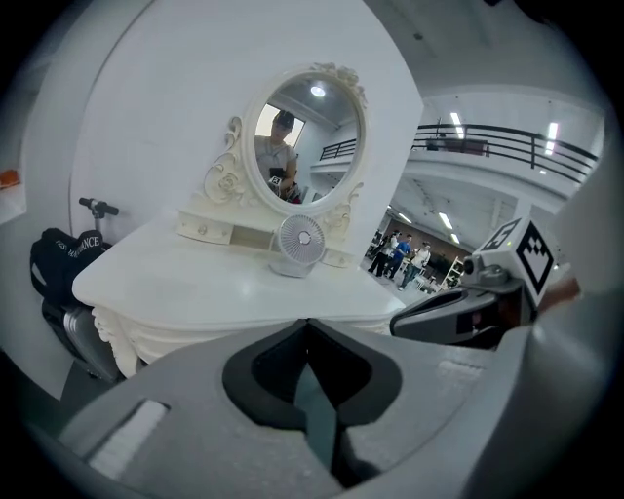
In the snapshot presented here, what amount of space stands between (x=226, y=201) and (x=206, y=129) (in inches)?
10.74

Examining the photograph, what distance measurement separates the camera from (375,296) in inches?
21.33

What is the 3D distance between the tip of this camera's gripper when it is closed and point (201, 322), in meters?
0.213

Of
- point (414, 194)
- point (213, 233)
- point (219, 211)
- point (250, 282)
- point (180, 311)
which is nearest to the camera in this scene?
point (180, 311)

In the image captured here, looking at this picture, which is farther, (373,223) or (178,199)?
(373,223)

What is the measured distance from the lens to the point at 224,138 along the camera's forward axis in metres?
0.395

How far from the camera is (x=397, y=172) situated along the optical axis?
822mm

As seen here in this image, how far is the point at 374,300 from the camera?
20.00 inches

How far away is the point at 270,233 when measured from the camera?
50.1cm

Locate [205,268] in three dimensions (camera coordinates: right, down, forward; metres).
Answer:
(-0.254, 0.050, 0.307)

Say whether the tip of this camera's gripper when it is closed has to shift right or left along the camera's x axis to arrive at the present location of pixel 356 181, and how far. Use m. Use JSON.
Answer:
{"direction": "right", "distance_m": 0.212}

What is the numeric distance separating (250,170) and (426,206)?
16.307ft

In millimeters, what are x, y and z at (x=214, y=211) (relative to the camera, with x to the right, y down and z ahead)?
(-348, -130, 471)

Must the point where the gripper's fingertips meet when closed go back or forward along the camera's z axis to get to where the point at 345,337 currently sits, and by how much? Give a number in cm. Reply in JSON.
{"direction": "back", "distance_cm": 3.8}

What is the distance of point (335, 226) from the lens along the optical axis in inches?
28.47

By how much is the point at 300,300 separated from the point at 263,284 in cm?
10.2

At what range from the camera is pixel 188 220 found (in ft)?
1.163

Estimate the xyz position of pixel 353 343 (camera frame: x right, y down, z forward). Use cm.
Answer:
(2.1, 4.8, 6.4)

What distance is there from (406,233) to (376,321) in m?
4.913

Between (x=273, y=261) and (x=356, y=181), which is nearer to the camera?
(x=273, y=261)

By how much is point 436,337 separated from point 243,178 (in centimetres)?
61.6

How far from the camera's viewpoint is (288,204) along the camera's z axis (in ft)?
1.894

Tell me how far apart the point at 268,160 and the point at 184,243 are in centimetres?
41.3

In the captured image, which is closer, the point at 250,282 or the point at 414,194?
the point at 250,282

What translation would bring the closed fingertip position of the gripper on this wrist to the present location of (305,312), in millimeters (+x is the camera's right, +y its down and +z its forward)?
(-20, 94, 208)

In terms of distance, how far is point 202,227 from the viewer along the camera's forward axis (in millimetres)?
376

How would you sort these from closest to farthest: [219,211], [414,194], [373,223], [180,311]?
1. [180,311]
2. [219,211]
3. [373,223]
4. [414,194]
